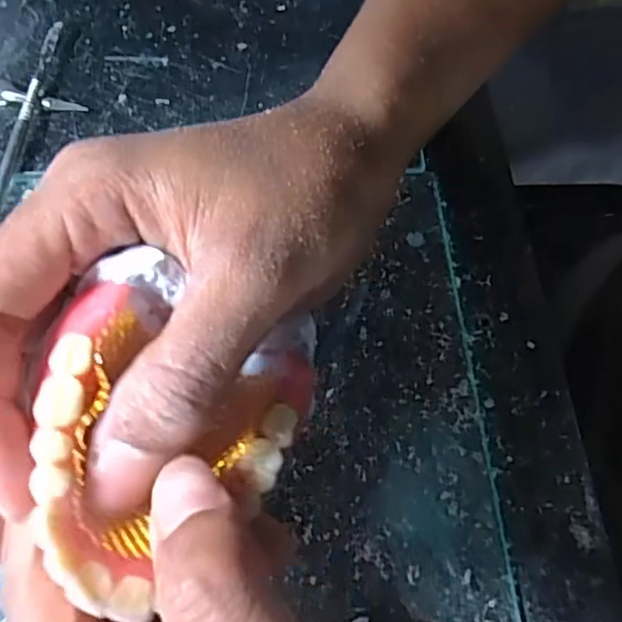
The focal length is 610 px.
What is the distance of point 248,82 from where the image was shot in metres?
0.272

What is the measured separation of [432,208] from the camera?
0.256 meters

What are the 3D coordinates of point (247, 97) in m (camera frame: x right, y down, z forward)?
(-0.031, -0.102, 0.269)

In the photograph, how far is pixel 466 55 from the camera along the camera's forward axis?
204 millimetres

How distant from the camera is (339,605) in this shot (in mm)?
206

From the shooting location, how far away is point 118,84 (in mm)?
265

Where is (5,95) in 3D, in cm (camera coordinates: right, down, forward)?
(-14.0, -9.9, 25.4)

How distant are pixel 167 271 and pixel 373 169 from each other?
0.194ft

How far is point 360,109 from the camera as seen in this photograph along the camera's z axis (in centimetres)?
16.5

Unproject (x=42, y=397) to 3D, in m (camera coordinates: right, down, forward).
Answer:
(-0.056, 0.016, 0.128)

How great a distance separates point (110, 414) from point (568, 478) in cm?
16.3

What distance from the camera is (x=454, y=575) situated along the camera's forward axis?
21.2 cm

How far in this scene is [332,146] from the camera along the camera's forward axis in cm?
15.0

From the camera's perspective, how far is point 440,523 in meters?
0.216
